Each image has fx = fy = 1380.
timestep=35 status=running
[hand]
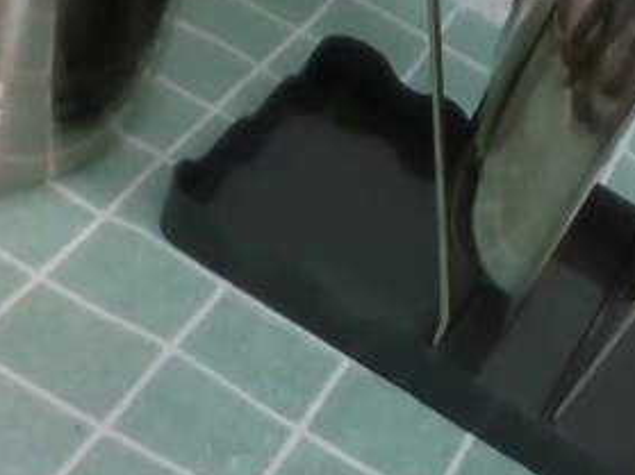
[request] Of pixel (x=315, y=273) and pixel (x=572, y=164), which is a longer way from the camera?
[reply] pixel (x=315, y=273)
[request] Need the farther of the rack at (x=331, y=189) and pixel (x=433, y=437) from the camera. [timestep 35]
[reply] rack at (x=331, y=189)
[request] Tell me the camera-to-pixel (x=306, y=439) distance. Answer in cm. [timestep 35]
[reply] 42.7
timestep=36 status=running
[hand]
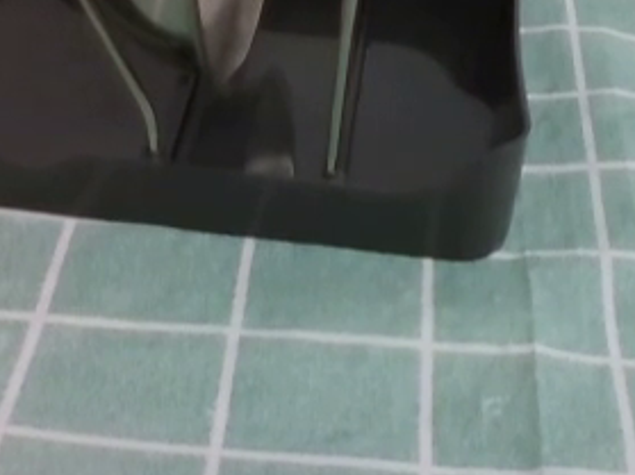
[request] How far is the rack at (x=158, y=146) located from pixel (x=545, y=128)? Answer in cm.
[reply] 11.6
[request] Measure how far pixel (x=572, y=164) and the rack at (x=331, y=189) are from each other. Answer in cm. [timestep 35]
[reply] 17.0
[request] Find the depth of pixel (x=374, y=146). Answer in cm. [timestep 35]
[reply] 54.4
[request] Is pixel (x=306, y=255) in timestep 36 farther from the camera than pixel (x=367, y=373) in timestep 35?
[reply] No
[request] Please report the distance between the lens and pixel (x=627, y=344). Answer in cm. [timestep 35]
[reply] 50.9
